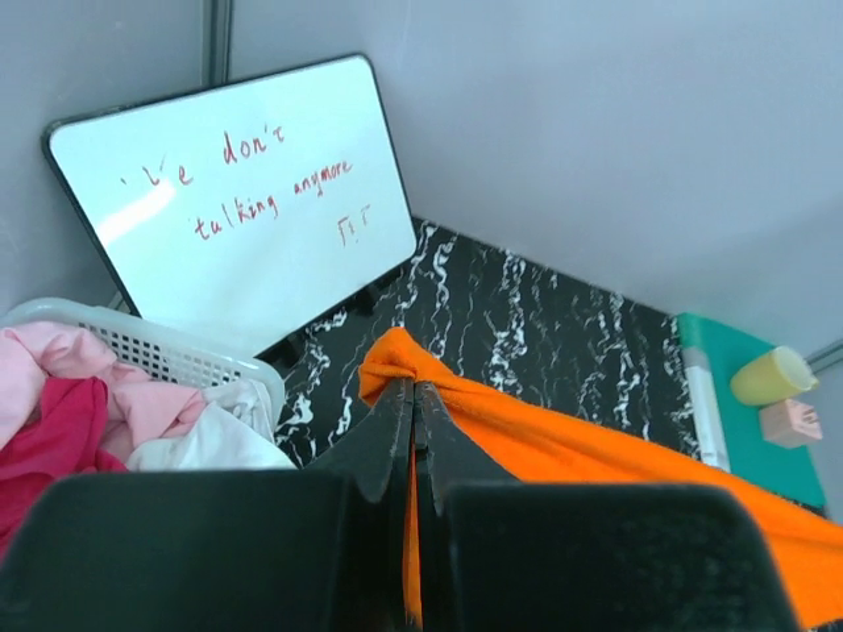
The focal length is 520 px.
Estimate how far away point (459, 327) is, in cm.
78.7
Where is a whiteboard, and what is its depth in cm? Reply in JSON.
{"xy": [241, 204], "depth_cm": 58.3}
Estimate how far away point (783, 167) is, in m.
0.724
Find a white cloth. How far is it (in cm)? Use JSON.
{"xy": [229, 437], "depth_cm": 47.5}
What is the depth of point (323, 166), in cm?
66.0
